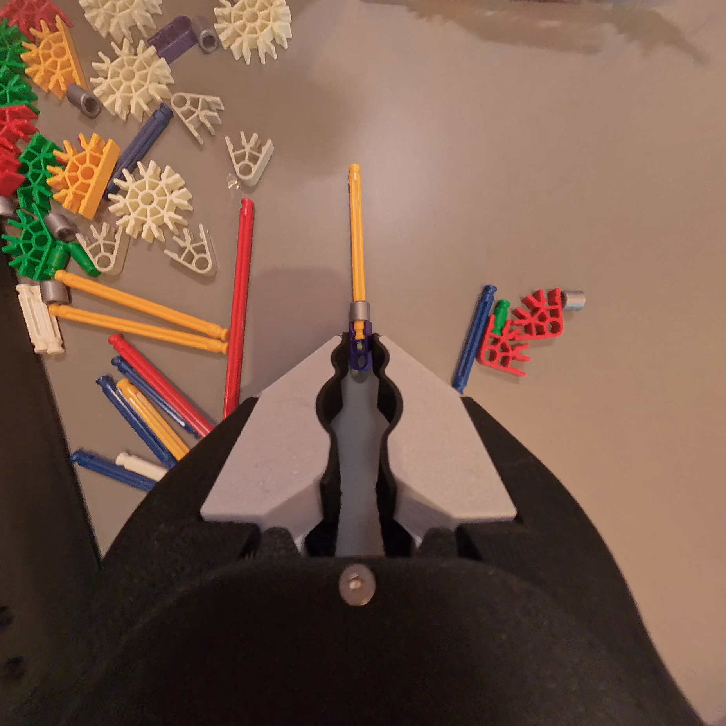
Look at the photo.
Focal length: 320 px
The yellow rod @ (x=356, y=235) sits 15.3 centimeters from the camera.
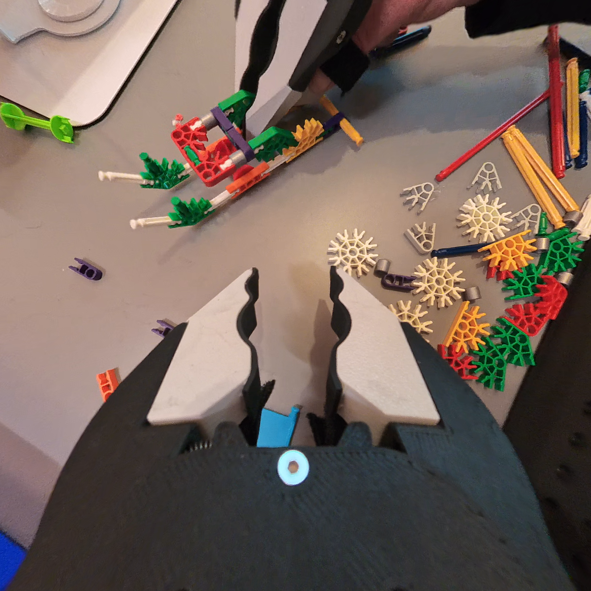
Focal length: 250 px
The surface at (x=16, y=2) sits 23.0 centimeters from the camera.
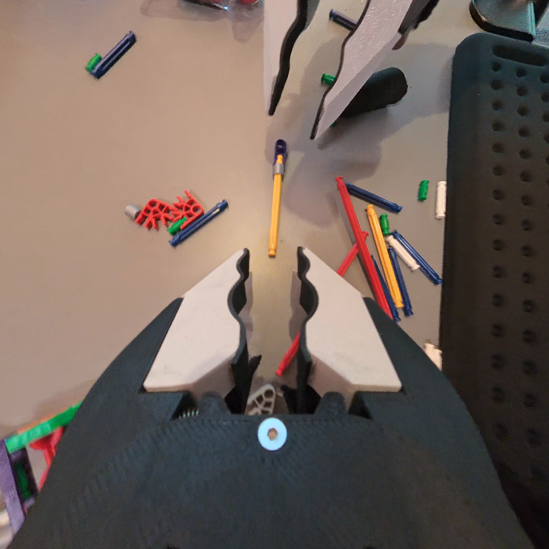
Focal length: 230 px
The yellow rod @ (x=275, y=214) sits 18.3 centimeters from the camera.
